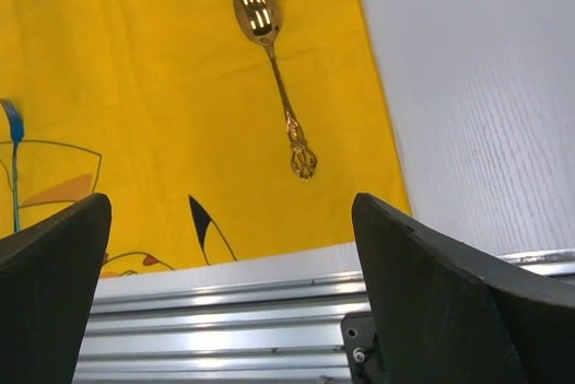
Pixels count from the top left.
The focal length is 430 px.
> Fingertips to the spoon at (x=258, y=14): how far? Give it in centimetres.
~29.8 cm.
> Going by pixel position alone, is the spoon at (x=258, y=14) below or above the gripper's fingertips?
Above.
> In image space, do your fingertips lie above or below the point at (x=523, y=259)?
Above.
